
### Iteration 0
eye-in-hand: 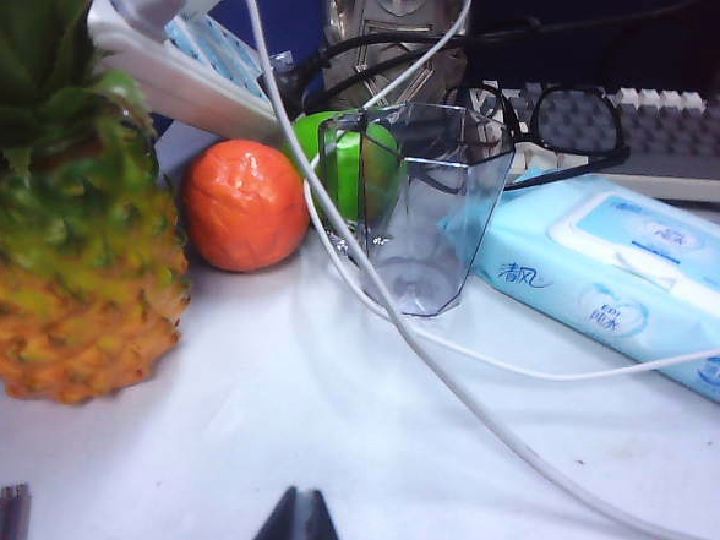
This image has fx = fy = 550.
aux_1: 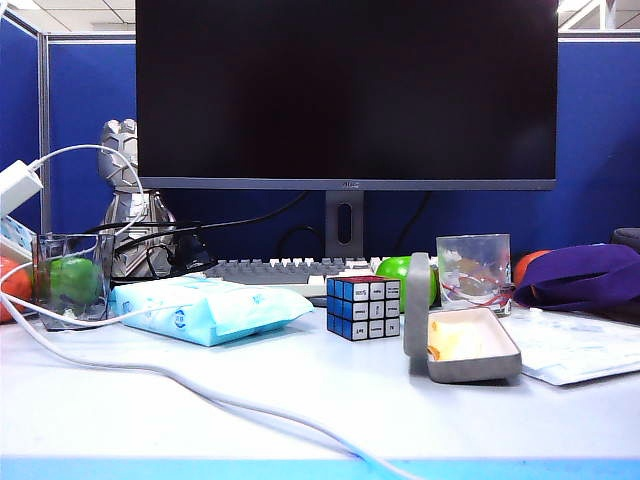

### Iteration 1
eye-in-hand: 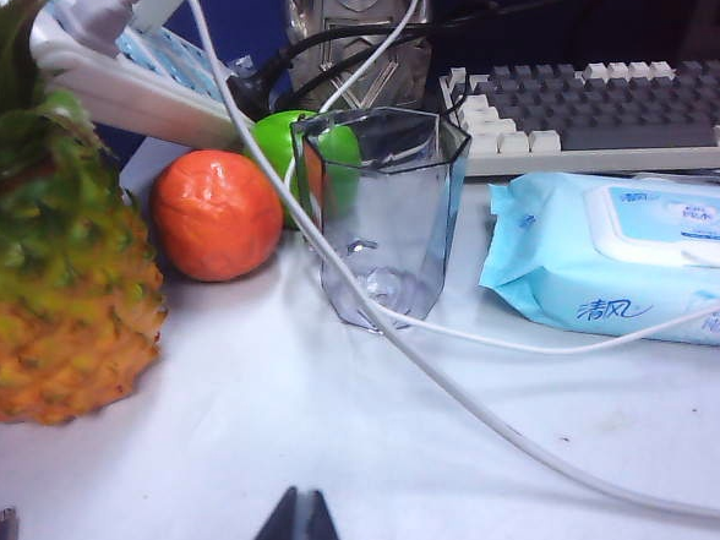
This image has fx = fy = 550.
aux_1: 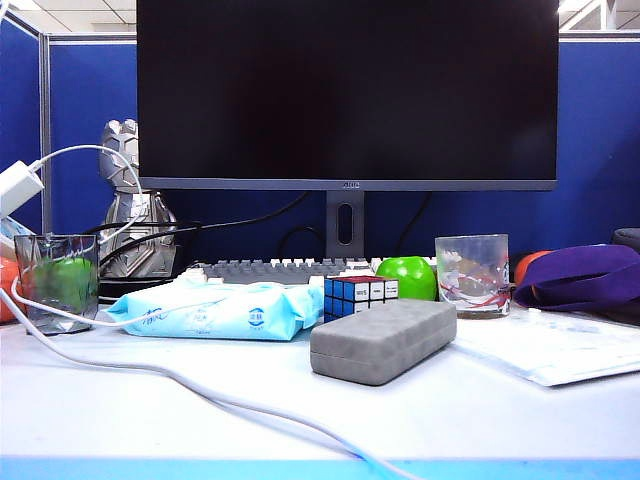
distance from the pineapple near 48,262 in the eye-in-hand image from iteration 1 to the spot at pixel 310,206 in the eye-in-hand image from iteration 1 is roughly 12.7 centimetres
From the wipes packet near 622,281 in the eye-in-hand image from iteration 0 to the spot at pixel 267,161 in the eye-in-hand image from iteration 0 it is 20.4 centimetres.
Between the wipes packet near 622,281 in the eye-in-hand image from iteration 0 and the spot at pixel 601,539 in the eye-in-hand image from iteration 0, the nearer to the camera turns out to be the spot at pixel 601,539 in the eye-in-hand image from iteration 0.
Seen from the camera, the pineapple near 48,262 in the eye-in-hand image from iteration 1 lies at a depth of 21.0 centimetres.
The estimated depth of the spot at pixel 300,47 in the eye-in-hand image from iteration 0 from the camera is 47.6 centimetres.
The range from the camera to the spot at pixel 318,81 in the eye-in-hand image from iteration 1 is 45.3 centimetres.
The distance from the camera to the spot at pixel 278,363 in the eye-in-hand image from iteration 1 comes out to 29.0 centimetres.
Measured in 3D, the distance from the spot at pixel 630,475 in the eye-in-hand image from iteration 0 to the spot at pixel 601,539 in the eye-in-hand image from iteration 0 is 3.7 centimetres.
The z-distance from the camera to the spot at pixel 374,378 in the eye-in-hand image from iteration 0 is 28.3 centimetres.
